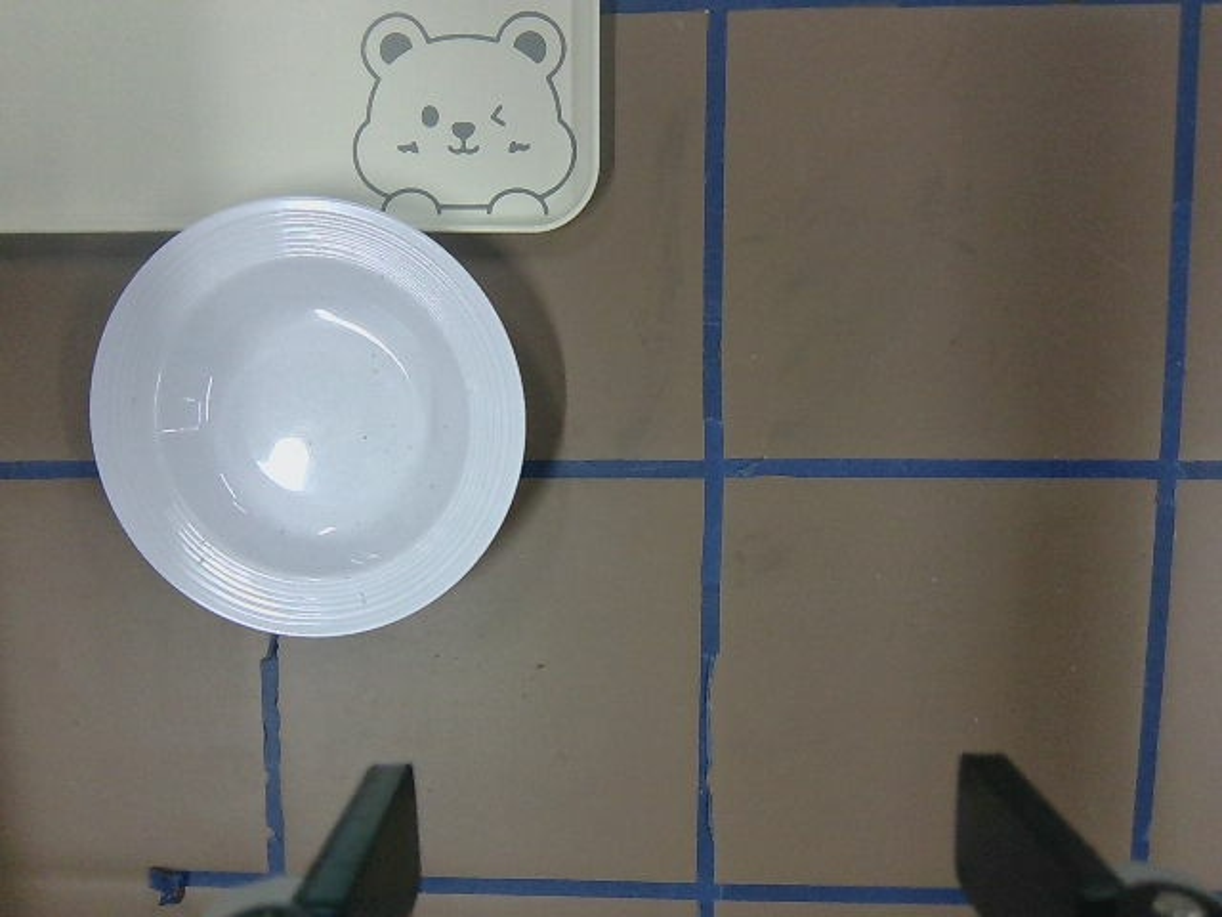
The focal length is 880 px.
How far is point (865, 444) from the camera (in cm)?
46.9
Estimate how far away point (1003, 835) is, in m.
0.13
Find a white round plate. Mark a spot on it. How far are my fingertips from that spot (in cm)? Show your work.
Where the fingertips would meet: at (682, 784), depth ≈ 16.0 cm
White round plate: at (308, 415), depth ≈ 47.4 cm
Forward = object depth - fingertip depth = 47.4 - 16.0 = 31.4 cm
Right of the fingertips ≈ -17.9 cm
Down from the fingertips ≈ -8.0 cm
Total distance = sqrt(forward^2 + right^2 + down^2) = sqrt(31.4^2 + (-17.9)^2 + (-8.0)^2) = 37.0 cm
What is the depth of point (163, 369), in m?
0.45
